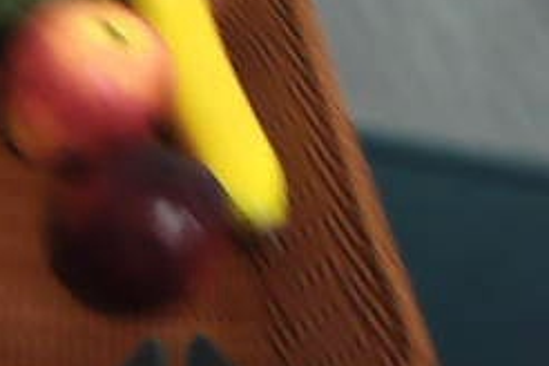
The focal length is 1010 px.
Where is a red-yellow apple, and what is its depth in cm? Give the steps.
Position in the image: (88, 85)
Edge pixels: (5, 90), (168, 54)
Apparent span = √((168 - 5)² + (90 - 54)²) = 167 px
Physical span ≈ 6.8 cm
Depth = focal length · physical span / apparent span = 1010 · 6.8 / 167 = 41.1 cm
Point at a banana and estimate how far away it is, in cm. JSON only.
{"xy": [222, 135], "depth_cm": 43.1}
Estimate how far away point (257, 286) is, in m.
0.432
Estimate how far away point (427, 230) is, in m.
0.513
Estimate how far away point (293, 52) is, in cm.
48.9
